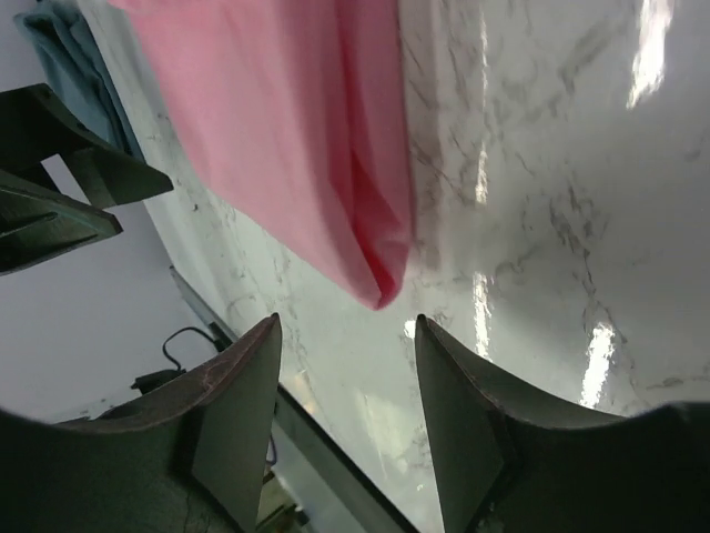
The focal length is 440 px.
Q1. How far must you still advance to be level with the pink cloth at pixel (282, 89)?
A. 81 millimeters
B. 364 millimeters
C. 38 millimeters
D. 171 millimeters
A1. C

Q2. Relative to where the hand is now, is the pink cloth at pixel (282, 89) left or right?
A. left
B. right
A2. A

